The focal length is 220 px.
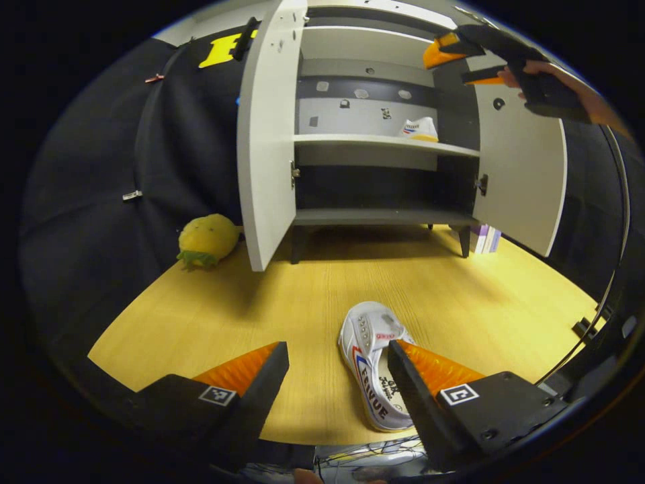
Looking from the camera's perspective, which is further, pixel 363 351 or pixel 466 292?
pixel 466 292

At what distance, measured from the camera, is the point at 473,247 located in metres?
0.531

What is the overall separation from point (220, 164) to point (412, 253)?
2.650ft

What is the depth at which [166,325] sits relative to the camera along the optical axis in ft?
0.916

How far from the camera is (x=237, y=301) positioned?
14.24 inches

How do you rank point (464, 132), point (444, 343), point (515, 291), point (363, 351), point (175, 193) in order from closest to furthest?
point (363, 351) → point (444, 343) → point (515, 291) → point (464, 132) → point (175, 193)

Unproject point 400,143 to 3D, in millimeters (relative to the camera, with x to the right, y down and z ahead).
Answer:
(161, -237, 388)

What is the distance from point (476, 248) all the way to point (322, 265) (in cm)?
46.0

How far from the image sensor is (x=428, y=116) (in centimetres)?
58.0

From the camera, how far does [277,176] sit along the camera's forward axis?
0.302 meters

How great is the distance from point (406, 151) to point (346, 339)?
2.242 feet

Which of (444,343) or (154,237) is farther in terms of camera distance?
(154,237)

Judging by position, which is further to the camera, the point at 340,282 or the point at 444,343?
the point at 340,282

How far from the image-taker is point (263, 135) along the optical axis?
21.5 centimetres

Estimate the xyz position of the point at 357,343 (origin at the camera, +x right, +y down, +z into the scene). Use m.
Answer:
(0.042, 0.142, 0.236)

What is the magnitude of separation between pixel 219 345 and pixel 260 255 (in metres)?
0.180

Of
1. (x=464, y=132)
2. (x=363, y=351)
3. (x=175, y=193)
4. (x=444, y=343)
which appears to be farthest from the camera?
(x=175, y=193)

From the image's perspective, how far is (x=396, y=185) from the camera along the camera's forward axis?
2.269ft

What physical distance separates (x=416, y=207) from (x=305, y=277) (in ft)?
1.193

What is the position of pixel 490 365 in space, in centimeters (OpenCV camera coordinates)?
(24.1, 20.6, 18.8)

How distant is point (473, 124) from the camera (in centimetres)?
39.3

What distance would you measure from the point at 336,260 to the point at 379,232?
0.242 meters

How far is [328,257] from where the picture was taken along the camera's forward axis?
1.722 ft
